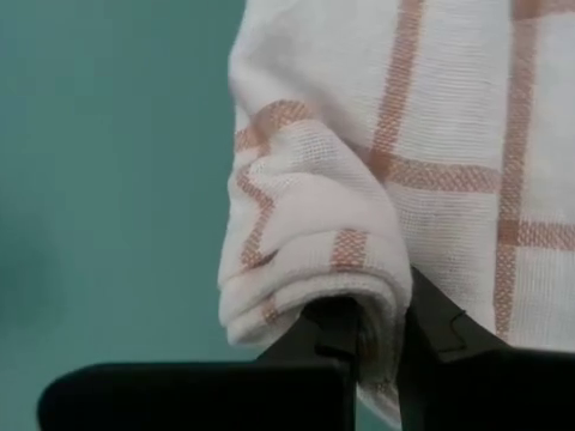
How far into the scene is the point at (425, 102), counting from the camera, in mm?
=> 112 millimetres.
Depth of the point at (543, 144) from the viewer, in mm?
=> 109 millimetres.
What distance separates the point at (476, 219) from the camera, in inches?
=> 4.2 inches.
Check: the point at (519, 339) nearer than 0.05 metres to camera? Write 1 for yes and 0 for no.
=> 0
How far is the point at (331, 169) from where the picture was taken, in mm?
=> 99 millimetres.
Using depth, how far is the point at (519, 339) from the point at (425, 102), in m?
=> 0.073 metres.
